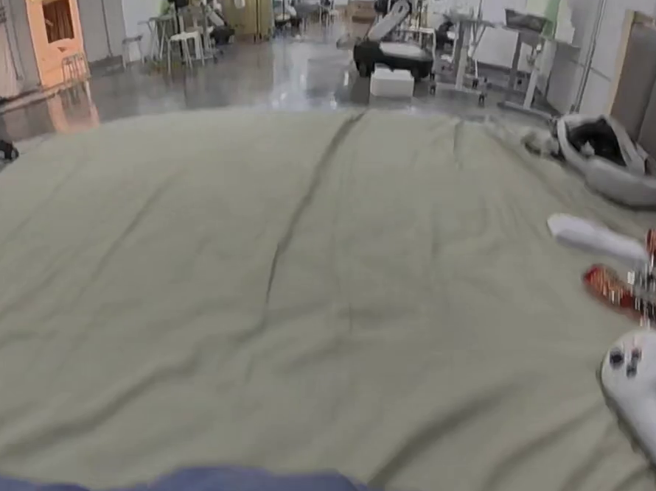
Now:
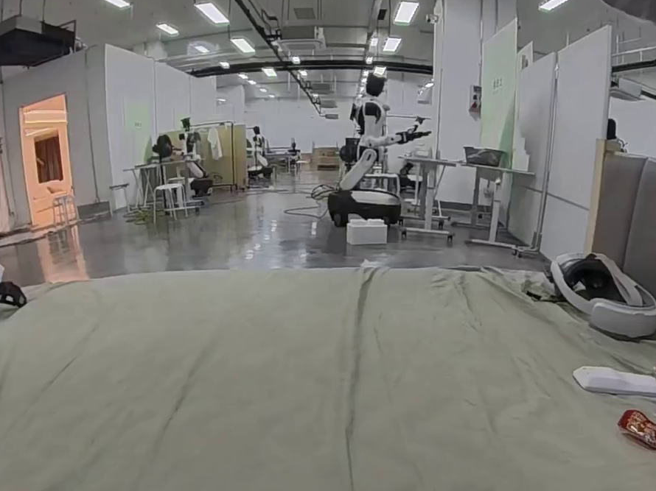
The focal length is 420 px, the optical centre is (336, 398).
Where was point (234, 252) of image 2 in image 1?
[258, 100]
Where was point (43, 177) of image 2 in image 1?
[52, 37]
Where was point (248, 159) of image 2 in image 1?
[275, 8]
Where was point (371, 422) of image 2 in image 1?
[307, 239]
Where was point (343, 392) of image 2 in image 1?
[289, 213]
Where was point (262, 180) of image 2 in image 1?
[290, 30]
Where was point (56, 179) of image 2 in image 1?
[66, 37]
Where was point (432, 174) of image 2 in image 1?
[469, 33]
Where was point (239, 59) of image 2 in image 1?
out of view
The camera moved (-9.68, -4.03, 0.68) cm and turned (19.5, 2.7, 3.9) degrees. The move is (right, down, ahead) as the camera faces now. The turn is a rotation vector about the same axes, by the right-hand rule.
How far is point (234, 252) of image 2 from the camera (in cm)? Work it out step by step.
Match in image 1: (258, 100)
Lens distortion: too large to triangulate
Depth ≈ 332.5 cm
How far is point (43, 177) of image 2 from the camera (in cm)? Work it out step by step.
Match in image 1: (52, 37)
Lens distortion: too large to triangulate
Depth ≈ 540.1 cm
